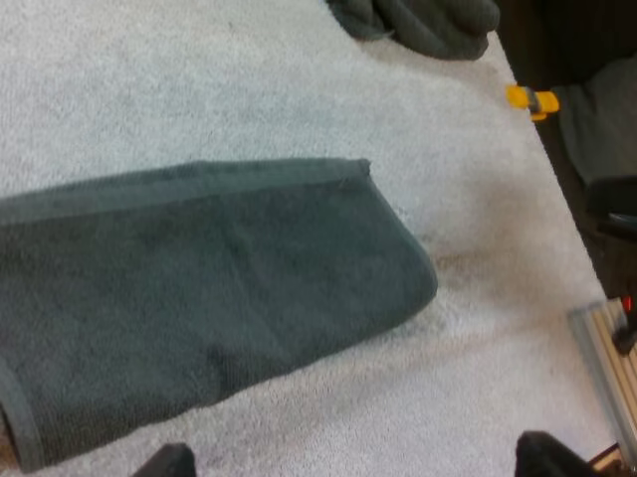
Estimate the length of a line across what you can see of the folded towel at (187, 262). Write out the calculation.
Actual size ~ 13.8 cm
Edge pixels: (153, 170), (236, 392)
Apparent size = sqrt((236 - 153)**2 + (392 - 170)**2) = 237 px
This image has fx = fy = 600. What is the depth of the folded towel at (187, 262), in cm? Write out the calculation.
Distance = focal length * actual size / apparent size = 600 * 13.8 / 237 = 34.9 cm
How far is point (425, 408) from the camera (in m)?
0.426
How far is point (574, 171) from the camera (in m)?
1.253
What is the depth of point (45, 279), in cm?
28.4
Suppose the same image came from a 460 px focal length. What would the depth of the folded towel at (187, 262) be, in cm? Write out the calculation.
Distance = focal length * actual size / apparent size = 460 * 13.8 / 237 = 26.8 cm
